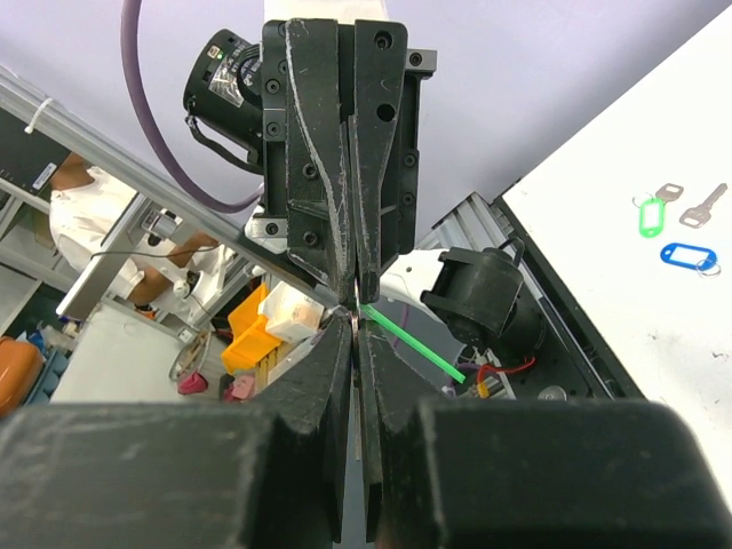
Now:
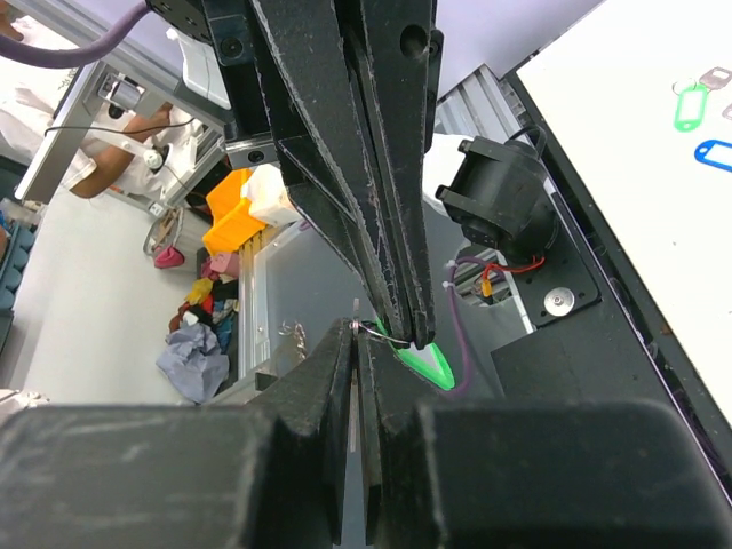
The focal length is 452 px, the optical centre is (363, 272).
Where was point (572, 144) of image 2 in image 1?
[554, 254]
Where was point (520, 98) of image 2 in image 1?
[509, 219]
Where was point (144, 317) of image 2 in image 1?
hidden
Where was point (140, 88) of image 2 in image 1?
[177, 219]
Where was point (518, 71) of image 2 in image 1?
[504, 195]
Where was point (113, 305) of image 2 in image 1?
hidden
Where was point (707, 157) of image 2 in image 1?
[672, 258]
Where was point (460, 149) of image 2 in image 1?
[439, 259]
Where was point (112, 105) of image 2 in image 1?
[152, 235]
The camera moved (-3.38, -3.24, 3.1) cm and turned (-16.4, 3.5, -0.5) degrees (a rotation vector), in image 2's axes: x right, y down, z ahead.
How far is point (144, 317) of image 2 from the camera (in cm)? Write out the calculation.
In image 1: hidden, so can't triangulate
Estimated depth ~ 229.7 cm
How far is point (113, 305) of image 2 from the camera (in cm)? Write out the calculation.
In image 1: hidden, so can't triangulate
Estimated depth ~ 220.9 cm
